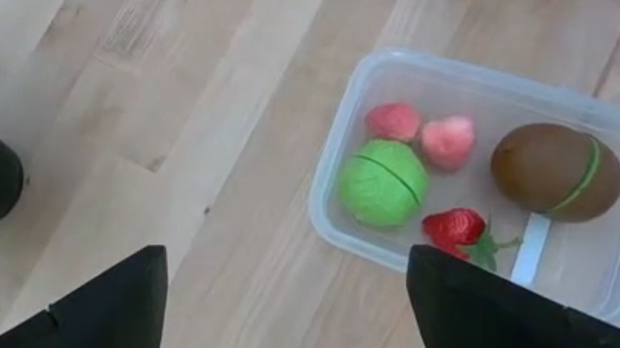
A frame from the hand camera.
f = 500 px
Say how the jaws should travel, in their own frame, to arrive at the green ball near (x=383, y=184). Right: 6.9 centimetres / down: 4.1 centimetres / forward: 17.3 centimetres.
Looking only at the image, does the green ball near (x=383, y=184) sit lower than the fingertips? No.
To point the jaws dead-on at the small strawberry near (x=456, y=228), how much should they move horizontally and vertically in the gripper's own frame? Right: 11.0 centimetres / down: 6.5 centimetres.
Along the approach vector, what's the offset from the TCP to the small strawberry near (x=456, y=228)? ~16.3 centimetres.
